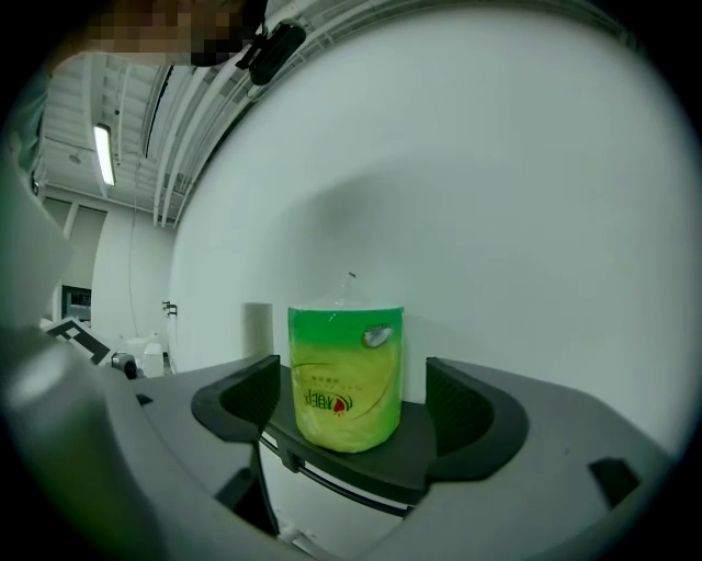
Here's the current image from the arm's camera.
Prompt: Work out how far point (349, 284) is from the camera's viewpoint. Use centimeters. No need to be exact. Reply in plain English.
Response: The depth of point (349, 284) is 19 centimeters.

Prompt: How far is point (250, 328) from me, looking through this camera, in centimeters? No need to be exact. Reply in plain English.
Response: From the viewpoint of this photo, point (250, 328) is 17 centimeters away.

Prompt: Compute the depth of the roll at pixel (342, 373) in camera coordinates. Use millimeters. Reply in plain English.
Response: The distance from the camera to the roll at pixel (342, 373) is 88 millimeters.

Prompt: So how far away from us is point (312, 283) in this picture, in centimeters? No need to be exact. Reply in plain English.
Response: The range from the camera to point (312, 283) is 22 centimeters.

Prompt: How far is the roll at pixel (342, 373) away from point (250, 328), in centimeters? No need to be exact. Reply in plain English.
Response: distance from the roll at pixel (342, 373) to point (250, 328) is roughly 13 centimeters

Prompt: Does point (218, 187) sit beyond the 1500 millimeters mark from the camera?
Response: Nope.

